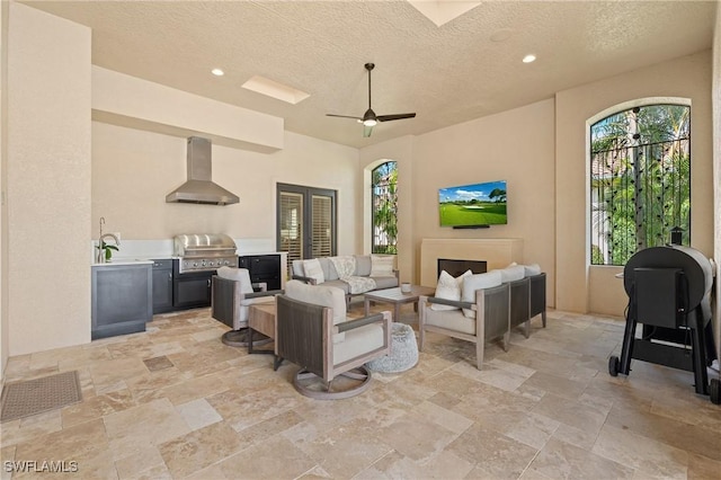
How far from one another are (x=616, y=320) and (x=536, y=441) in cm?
372

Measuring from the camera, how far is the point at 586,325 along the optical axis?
14.7 ft

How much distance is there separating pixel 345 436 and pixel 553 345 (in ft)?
9.23

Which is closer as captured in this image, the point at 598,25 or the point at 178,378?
the point at 178,378

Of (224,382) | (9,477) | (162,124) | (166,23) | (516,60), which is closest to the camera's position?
(9,477)

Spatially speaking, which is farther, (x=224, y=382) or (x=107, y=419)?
(x=224, y=382)

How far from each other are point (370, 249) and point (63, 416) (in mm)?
6784

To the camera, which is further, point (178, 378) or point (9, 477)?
point (178, 378)

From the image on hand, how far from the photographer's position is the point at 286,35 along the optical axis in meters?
3.70

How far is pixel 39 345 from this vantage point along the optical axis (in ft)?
11.4

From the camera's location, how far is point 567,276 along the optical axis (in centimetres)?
527

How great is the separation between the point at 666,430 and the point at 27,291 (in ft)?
18.3

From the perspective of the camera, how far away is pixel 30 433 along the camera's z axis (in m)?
2.05

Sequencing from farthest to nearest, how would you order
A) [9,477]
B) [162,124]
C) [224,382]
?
[162,124] → [224,382] → [9,477]

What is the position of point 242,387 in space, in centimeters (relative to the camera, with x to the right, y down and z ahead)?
(-96, 120, 271)

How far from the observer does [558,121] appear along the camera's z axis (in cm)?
531

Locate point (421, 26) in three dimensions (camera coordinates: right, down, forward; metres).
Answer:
(0.65, -2.27, 3.53)

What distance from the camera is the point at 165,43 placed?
3875 millimetres

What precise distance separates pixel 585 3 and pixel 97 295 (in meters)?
6.08

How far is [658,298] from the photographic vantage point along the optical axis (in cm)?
271

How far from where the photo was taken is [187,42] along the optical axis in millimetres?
3842

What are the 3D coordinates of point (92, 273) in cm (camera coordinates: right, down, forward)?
(-312, 39, 387)

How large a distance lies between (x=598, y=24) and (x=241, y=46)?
3.95m
